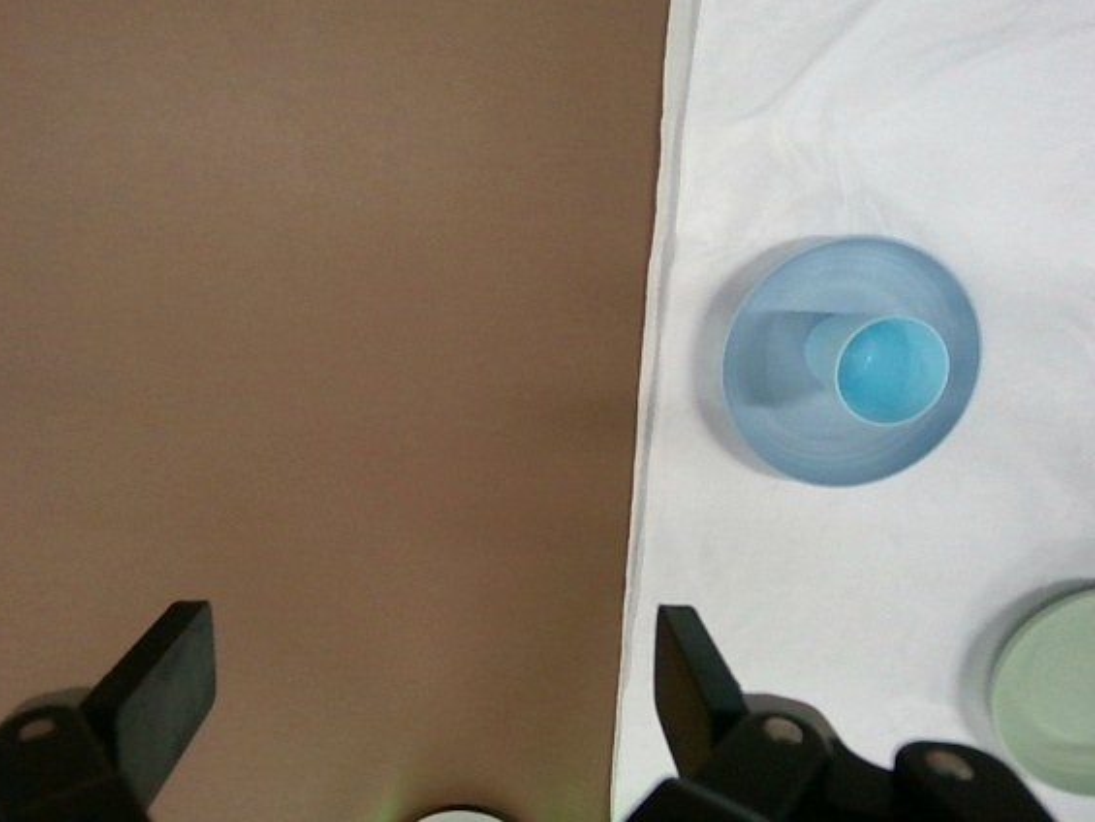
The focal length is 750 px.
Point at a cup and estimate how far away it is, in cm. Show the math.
Position in the image: (882, 365)
Opposite edges: (876, 316), (876, 423)
Apparent size = 423 - 316 = 107 px
True size: about 7.9 cm
Distance from the camera = focal length * true size / apparent size = 750 * 7.9 / 107 = 55.4 cm
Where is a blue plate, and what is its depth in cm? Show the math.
Position in the image: (791, 423)
Opposite edges: (741, 434), (962, 286)
Apparent size = sqrt((962 - 741)^2 + (434 - 286)^2) = 266 px
True size: about 20.0 cm
Distance from the camera = focal length * true size / apparent size = 750 * 20.0 / 266 = 56.4 cm
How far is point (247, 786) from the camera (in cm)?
70.0
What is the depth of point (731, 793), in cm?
9.0
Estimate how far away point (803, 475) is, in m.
0.596
